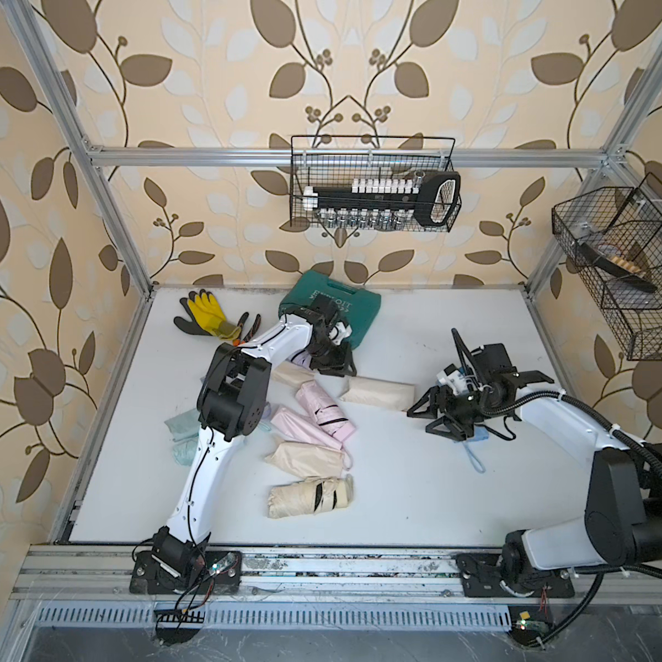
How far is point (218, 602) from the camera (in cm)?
73.0
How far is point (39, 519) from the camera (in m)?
0.815
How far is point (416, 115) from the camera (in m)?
0.877
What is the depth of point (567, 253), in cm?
86.1
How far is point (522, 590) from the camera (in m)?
0.707
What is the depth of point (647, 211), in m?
0.797
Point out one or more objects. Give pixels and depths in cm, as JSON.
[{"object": "cream bare folded umbrella", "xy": [311, 494], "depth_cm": 80.9}, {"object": "pink empty umbrella sleeve", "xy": [292, 427], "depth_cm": 90.7}, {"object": "cream empty umbrella sleeve", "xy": [309, 457], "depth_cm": 88.2}, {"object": "dark tool in side basket", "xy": [610, 268], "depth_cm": 75.5}, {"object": "black socket bit holder", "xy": [435, 198], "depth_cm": 85.3}, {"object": "black rear wire basket", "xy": [353, 183], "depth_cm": 82.3}]
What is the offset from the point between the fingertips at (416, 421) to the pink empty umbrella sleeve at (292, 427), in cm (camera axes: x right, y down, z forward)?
-26.5, 2.4, 4.7
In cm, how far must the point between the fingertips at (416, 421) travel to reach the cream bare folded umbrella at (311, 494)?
26.4
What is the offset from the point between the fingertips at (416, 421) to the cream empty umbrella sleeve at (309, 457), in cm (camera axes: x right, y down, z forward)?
-22.8, 8.2, 2.2
